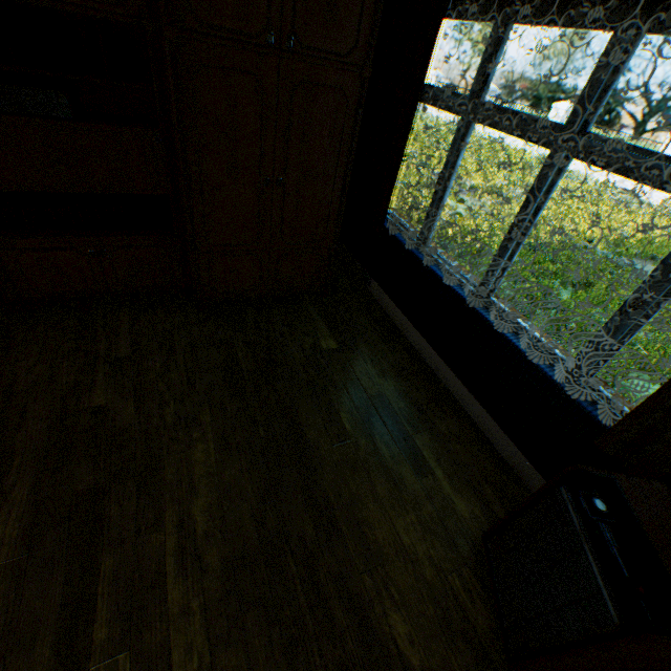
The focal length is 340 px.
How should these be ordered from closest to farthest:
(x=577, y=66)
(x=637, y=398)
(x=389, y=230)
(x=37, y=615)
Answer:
(x=37, y=615)
(x=389, y=230)
(x=637, y=398)
(x=577, y=66)

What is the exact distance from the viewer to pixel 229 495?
2008mm

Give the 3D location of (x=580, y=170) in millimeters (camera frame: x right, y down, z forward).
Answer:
(11835, -7983, 16219)

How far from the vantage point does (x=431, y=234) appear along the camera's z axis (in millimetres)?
3141

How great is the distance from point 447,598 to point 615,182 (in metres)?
19.6

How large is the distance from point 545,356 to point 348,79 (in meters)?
2.41

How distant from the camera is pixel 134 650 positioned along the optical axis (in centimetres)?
146

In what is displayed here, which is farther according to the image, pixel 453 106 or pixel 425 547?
pixel 453 106

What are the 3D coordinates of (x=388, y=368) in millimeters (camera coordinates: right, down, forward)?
(483, 301, 3061)

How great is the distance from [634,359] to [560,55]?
65066 millimetres

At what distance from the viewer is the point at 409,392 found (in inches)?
113

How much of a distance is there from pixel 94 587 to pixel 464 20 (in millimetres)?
4196

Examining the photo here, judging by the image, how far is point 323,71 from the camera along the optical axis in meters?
2.36

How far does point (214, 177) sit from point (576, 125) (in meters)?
2.36

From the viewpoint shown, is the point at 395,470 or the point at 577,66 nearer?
the point at 395,470

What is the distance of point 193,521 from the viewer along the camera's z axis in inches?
73.7

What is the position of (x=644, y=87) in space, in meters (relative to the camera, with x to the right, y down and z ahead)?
(42.19, -33.88, 45.84)

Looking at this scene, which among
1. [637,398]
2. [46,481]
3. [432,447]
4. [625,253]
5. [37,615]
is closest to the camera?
[37,615]

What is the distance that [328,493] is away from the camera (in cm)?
212

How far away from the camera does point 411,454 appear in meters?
2.43

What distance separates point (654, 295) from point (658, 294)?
2 centimetres

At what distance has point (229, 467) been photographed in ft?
7.00

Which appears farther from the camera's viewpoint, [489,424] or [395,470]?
[489,424]
